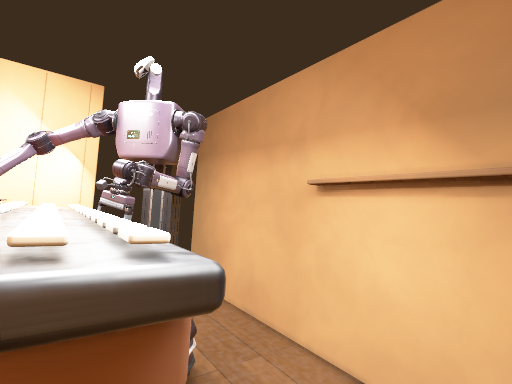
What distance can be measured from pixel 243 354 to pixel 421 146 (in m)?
1.467

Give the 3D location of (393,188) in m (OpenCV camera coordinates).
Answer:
(0.676, -0.017, 1.376)

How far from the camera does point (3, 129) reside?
2.078 metres

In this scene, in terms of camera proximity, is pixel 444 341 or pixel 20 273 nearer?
pixel 20 273

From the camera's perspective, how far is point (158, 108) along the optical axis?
4.135 feet

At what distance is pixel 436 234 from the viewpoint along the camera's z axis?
1.207 meters

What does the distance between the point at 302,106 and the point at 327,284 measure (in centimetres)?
118.0

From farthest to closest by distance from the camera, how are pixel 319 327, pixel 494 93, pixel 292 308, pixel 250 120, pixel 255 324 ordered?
pixel 250 120 → pixel 255 324 → pixel 292 308 → pixel 319 327 → pixel 494 93

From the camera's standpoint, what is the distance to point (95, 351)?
0.182 m

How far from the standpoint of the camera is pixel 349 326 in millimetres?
1506

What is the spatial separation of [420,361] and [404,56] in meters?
1.419

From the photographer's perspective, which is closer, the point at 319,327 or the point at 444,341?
the point at 444,341

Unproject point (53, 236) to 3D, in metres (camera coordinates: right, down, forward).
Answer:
(-0.114, 0.025, 0.157)

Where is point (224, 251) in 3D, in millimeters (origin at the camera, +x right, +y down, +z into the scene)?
(-295, 557, 2620)

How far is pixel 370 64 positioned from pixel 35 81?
245.2 centimetres

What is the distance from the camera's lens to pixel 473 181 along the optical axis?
111.7 centimetres

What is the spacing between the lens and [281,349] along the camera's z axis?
171.7 cm

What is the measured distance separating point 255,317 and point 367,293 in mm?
1029

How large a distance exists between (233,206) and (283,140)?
32.18 inches

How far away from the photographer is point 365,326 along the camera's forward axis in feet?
4.699

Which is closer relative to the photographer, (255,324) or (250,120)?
(255,324)

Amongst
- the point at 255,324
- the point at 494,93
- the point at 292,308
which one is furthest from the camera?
the point at 255,324

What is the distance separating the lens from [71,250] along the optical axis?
0.192 meters
